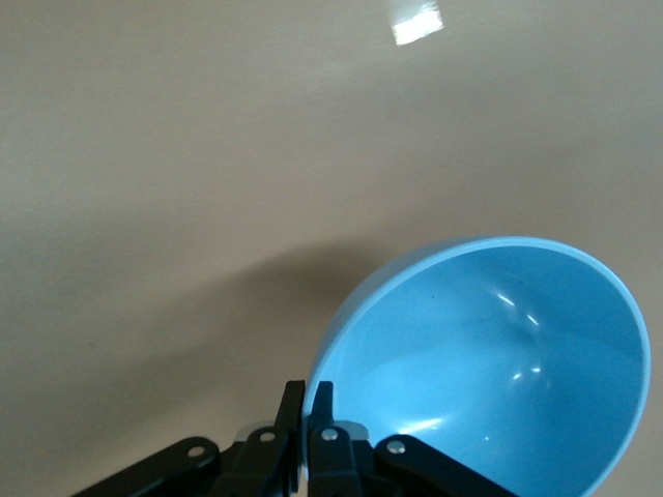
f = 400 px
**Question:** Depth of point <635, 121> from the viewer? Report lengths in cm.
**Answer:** 27.3 cm

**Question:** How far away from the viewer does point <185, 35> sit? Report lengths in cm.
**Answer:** 18.8 cm

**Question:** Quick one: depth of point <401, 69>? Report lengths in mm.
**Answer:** 221 mm

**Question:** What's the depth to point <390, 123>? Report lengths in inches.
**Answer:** 8.9 in

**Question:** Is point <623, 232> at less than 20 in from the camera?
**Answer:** yes

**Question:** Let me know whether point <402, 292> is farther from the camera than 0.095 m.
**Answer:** yes

